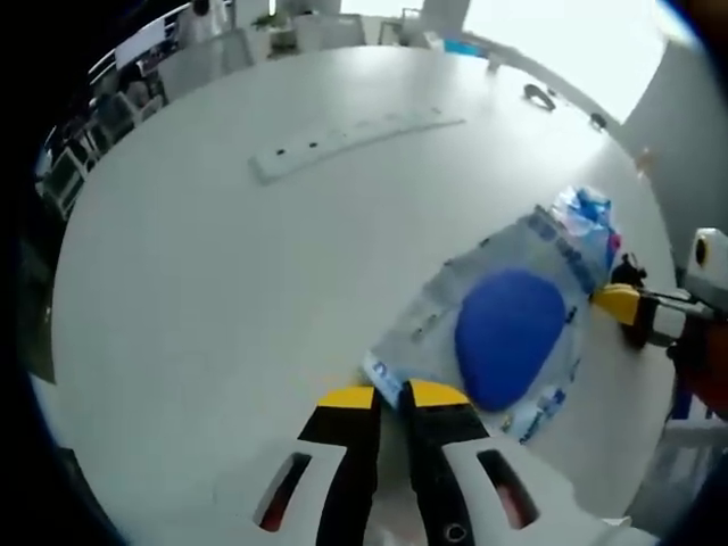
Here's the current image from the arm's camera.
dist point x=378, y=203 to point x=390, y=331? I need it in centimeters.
That's roughly 10.3 centimeters.
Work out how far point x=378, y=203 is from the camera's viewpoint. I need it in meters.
The depth is 0.187 meters.
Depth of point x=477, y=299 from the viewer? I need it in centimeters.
Around 14.8 centimeters.
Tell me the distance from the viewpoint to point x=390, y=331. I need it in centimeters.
14.2 centimeters or so.
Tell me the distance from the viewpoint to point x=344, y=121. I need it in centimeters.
Roughly 24.4 centimeters from the viewpoint.
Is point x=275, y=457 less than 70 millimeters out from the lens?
No.
